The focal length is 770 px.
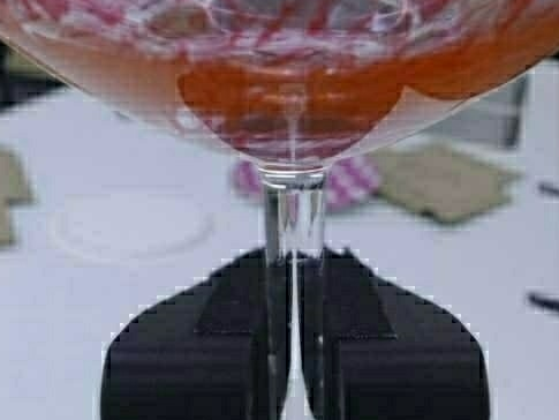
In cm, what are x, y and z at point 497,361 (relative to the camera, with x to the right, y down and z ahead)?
(21.1, 14.7, 72.8)

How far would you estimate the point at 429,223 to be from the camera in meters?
1.014

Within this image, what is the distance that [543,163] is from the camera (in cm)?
126.9

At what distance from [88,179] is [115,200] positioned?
0.092m

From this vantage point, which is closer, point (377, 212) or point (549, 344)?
point (549, 344)

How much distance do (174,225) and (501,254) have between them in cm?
40.9

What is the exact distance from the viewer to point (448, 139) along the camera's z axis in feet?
4.433

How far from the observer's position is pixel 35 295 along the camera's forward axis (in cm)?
78.1

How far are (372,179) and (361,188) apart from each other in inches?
1.08

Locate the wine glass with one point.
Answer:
(292, 75)

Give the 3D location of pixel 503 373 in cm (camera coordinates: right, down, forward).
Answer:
(21.2, 15.5, 71.2)

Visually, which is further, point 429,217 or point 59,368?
point 429,217

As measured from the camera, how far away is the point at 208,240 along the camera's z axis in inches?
36.27

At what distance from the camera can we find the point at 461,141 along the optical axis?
1.348m

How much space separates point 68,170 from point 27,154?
0.289 feet

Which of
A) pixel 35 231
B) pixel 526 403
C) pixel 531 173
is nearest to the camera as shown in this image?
pixel 526 403

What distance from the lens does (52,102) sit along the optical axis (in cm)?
134.6

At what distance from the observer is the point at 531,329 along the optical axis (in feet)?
2.585
